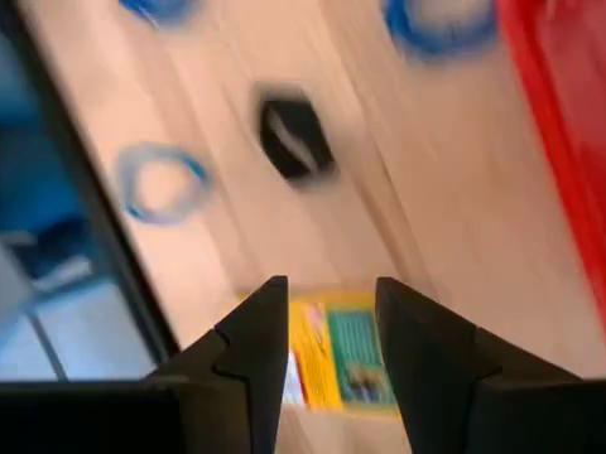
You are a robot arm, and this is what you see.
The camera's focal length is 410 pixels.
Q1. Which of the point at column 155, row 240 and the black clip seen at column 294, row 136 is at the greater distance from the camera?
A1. The point at column 155, row 240 is more distant.

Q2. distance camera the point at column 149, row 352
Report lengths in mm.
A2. Estimated at 303 mm.

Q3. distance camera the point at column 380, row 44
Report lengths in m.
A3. Roughly 0.192 m from the viewpoint.

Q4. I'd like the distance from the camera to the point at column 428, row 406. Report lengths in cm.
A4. The point at column 428, row 406 sits about 7.6 cm away.

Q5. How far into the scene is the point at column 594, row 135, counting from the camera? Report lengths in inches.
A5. 6.6 in or so.

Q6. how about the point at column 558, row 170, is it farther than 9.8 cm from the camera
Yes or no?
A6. yes

